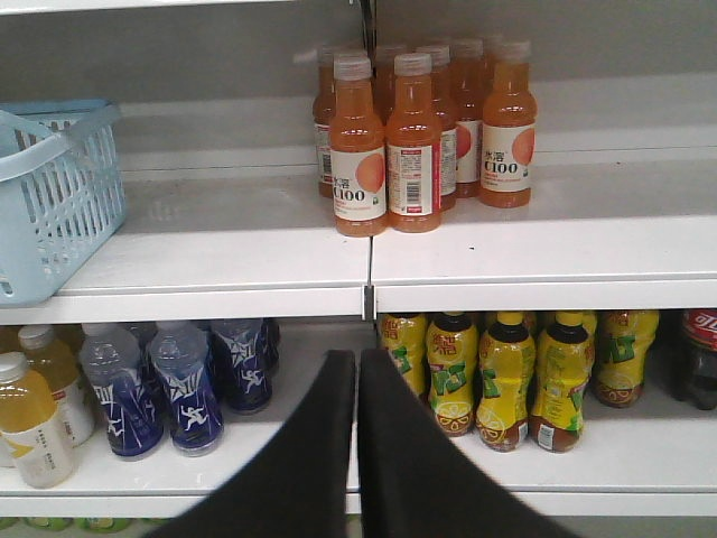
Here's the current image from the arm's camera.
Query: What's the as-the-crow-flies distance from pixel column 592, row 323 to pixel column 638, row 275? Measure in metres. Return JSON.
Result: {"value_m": 0.153}
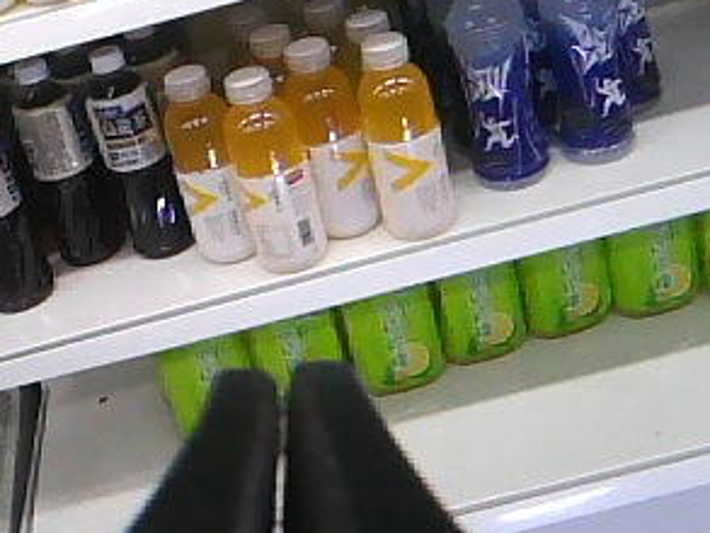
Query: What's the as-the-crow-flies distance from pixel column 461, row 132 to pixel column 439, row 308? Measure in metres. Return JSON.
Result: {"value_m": 0.218}
